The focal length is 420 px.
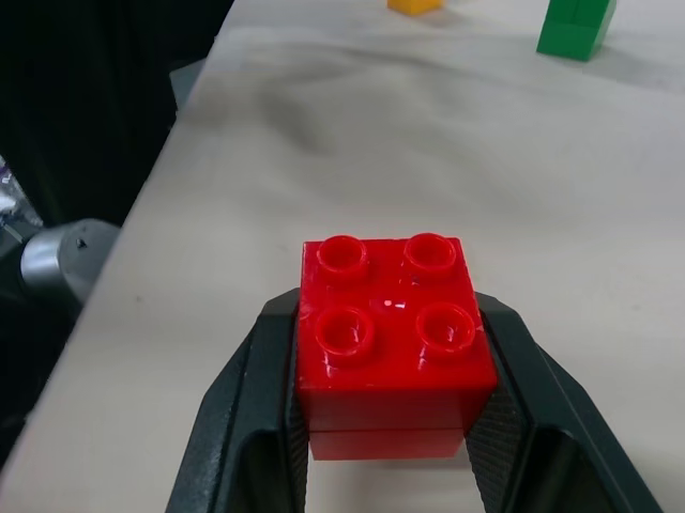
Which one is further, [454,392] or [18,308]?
[18,308]

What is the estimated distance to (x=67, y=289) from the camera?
33.1 cm

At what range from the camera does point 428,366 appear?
6.6 cm

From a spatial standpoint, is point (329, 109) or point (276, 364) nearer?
point (276, 364)

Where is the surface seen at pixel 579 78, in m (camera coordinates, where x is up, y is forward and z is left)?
(0.102, 0.237, -0.138)

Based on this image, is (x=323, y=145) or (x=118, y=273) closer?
(x=118, y=273)

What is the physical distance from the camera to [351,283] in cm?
7.6

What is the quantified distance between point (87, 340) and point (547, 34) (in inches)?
11.22

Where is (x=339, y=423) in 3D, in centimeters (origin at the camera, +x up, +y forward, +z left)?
(-2.9, 7.3, -0.1)

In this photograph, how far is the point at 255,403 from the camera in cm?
6.0

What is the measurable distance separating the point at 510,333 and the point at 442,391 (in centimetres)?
1.7

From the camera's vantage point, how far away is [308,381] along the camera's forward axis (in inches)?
2.56

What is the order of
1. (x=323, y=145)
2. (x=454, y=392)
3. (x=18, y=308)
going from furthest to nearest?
(x=18, y=308), (x=323, y=145), (x=454, y=392)

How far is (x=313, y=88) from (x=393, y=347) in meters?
0.206

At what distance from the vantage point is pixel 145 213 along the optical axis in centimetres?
17.1

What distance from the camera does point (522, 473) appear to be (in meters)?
0.061

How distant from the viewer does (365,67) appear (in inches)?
10.09

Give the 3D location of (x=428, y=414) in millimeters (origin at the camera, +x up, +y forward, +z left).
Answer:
(-26, 71, -16)

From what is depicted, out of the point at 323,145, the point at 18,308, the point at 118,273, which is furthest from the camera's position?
the point at 18,308

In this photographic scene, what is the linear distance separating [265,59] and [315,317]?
0.246 m

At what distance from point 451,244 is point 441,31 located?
26.7 cm

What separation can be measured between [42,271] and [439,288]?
35.6cm

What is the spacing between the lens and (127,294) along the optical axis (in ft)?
0.471
